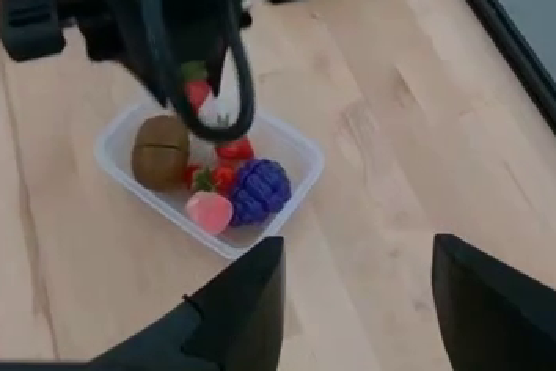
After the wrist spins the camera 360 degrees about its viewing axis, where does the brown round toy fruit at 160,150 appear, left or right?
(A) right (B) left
B
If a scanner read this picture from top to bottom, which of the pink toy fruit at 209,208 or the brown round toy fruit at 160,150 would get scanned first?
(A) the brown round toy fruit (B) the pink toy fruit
A
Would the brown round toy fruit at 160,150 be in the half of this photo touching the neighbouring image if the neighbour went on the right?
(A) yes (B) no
B
